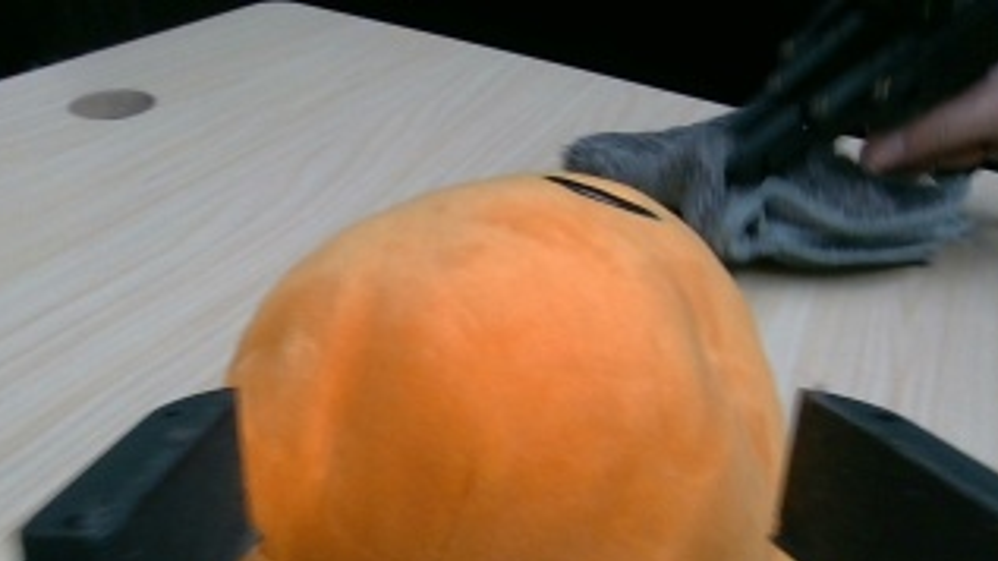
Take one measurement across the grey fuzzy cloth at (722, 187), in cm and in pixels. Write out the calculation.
Physical span: about 18.7 cm
Endpoints: (569, 148), (944, 245)
Apparent span = sqrt((944 - 569)^2 + (245 - 148)^2) = 387 px
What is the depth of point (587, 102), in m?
0.464
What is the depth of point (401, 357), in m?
0.109
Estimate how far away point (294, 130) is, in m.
0.404
